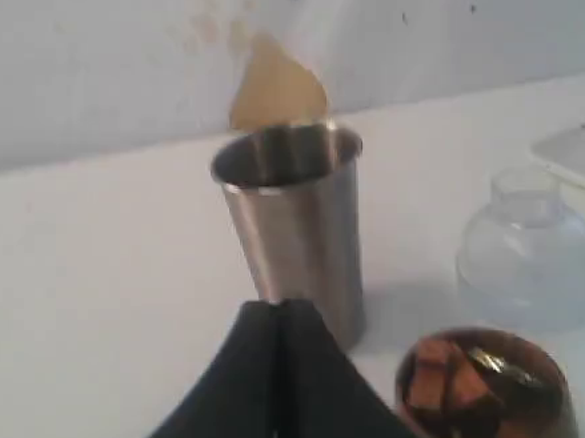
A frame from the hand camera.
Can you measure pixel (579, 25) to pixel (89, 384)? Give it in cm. 60.7 cm.
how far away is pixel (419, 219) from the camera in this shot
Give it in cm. 50.1 cm.
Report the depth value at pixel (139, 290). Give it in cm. 48.5 cm.
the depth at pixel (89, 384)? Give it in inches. 16.2 in.
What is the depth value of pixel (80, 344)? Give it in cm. 44.5 cm.
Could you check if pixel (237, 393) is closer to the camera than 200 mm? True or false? True.
